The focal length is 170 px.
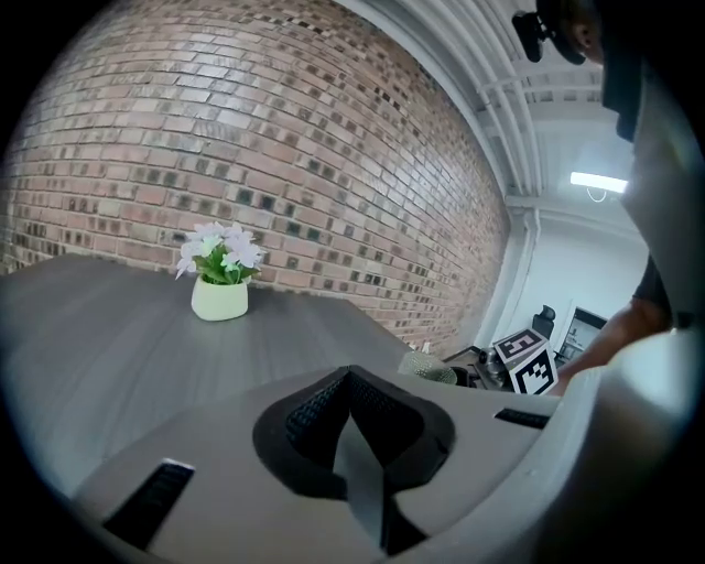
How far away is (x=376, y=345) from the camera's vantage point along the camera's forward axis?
42.6 cm

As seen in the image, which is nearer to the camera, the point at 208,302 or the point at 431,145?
the point at 208,302

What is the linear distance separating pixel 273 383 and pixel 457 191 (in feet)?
4.826

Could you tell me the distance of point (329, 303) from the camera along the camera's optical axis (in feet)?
2.126

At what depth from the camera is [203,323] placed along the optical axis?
263 mm

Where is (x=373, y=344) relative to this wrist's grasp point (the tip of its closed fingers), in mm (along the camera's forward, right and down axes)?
(318, 48, 119)

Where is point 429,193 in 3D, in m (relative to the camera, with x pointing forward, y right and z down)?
(0.878, 0.453, -0.520)

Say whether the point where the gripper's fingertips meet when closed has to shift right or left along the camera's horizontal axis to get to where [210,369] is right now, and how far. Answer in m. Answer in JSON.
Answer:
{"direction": "left", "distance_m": 0.214}

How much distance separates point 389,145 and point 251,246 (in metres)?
0.773

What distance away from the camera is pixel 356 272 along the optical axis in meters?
0.764

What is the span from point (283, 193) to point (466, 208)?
4.540 feet

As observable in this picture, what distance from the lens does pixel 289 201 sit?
52.9 centimetres

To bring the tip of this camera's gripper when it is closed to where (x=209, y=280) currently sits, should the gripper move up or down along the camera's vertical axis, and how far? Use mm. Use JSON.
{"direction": "up", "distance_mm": 53}

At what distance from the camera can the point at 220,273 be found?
10.90 inches

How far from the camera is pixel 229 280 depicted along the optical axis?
1.007 feet

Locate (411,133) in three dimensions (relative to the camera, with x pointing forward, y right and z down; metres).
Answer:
(0.697, 0.314, -0.789)

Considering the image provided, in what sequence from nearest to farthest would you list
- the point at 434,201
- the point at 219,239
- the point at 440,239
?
the point at 219,239 → the point at 434,201 → the point at 440,239

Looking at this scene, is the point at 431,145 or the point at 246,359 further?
the point at 431,145

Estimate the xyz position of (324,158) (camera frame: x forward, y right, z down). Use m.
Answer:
(0.541, -0.108, -0.461)

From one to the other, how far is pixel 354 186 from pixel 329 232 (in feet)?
0.728

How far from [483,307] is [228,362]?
3.075 metres

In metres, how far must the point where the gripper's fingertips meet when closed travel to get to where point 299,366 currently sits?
0.211

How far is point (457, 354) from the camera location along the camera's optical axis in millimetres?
2159

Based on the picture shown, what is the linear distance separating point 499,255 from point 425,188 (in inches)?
89.56

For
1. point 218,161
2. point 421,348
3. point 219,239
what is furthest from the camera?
point 421,348

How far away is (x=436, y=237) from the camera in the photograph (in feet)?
3.362

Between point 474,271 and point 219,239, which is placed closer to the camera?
point 219,239
